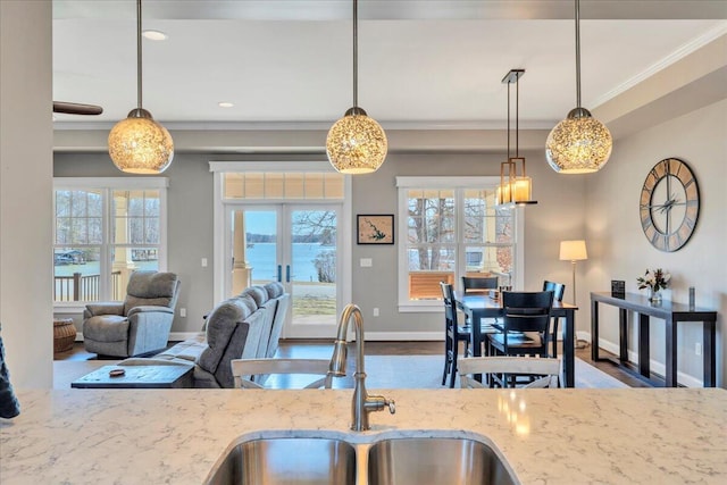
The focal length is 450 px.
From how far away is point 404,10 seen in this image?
2.33 meters

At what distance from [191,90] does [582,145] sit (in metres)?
3.92

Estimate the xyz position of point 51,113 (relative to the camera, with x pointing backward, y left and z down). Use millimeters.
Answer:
(-2031, 1400, -581)

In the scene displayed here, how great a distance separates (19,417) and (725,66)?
436 centimetres

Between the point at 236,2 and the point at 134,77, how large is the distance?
236cm

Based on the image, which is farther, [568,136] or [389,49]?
[389,49]

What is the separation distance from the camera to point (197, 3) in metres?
2.26

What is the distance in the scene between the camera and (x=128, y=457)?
109cm

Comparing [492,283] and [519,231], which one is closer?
[492,283]

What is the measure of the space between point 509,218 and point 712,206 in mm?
2620

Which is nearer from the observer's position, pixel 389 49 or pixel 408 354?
pixel 389 49

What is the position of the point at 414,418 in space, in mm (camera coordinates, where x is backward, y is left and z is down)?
(-1330, -149, 518)

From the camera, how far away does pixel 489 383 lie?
3611 mm

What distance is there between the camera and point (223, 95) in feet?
15.2

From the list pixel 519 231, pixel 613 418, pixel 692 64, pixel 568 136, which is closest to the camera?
pixel 613 418

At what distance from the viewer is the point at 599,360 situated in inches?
203

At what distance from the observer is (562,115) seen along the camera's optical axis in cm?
532

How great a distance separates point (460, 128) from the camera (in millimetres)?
5750

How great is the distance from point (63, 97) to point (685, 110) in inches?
238

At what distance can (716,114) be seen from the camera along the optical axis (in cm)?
390

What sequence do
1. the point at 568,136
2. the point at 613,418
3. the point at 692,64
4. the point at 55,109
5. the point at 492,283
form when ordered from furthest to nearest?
the point at 492,283 > the point at 692,64 > the point at 55,109 > the point at 568,136 > the point at 613,418

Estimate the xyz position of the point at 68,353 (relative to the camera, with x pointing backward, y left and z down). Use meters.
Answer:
(-5.59, 3.64, 1.37)

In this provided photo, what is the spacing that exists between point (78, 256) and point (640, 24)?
6.87 metres
